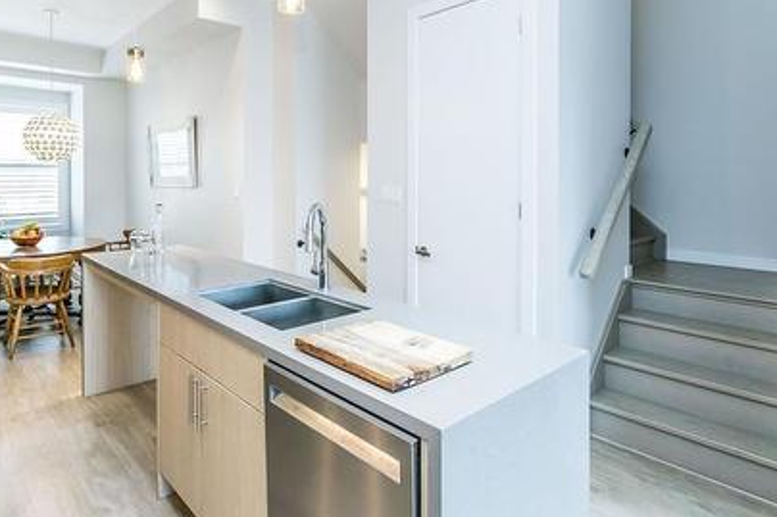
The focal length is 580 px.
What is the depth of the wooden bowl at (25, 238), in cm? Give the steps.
Opposite edges: (10, 237), (43, 237)
True size: about 29.8 cm
Apparent size = 43 - 10 = 33 px
Distance = focal length * true size / apparent size = 580 * 29.8 / 33 = 523.8 cm
